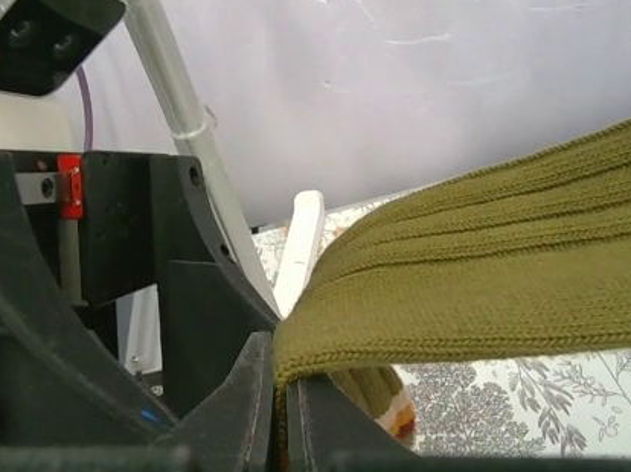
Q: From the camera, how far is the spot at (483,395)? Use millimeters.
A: The spot at (483,395) appears at a camera distance of 467 millimeters.
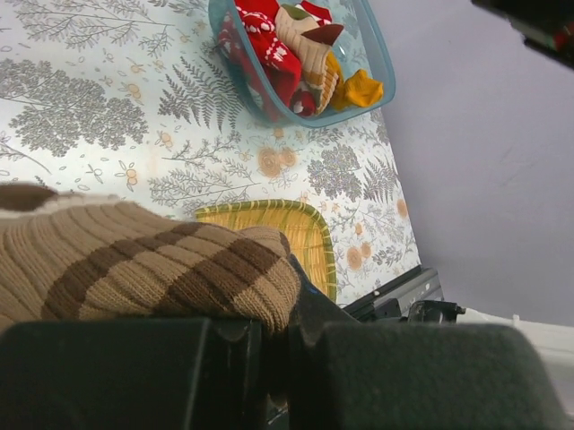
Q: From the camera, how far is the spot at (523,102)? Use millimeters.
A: The spot at (523,102) appears at a camera distance of 613 millimeters.
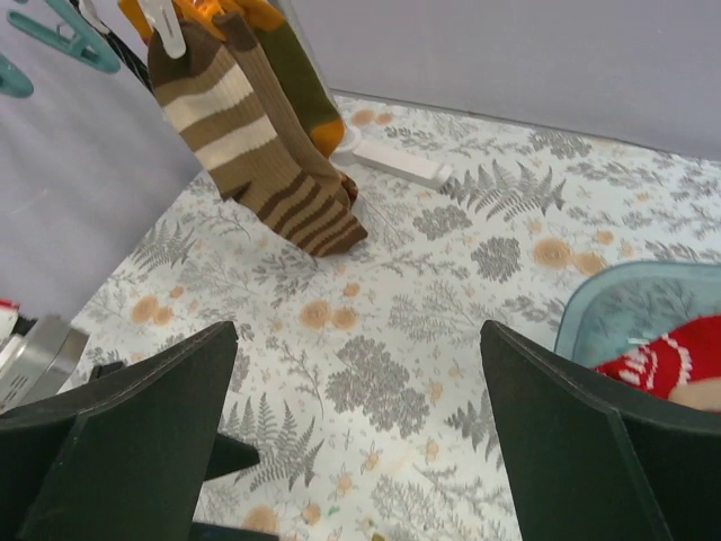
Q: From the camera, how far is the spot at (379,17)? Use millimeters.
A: The spot at (379,17) appears at a camera distance of 631 millimeters.
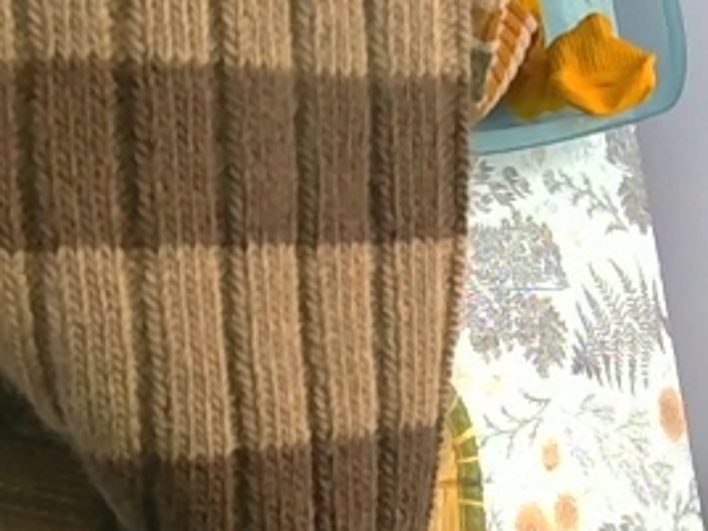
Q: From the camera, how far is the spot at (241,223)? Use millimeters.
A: The spot at (241,223) appears at a camera distance of 75 millimeters.
